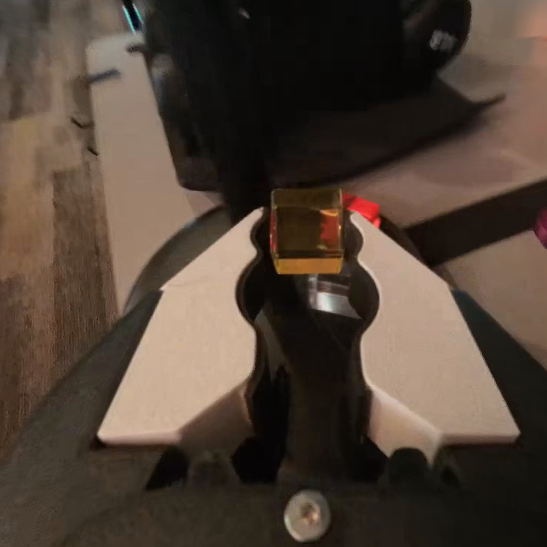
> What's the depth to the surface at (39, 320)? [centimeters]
Depth: 120.9 centimeters.
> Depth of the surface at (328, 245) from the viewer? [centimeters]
Maybe 12.6 centimeters.
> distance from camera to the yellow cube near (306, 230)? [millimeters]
Around 128 millimeters.
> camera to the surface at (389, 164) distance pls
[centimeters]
About 39.0 centimeters from the camera.
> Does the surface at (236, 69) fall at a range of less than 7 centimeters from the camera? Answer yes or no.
No
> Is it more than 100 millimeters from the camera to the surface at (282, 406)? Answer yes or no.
Yes
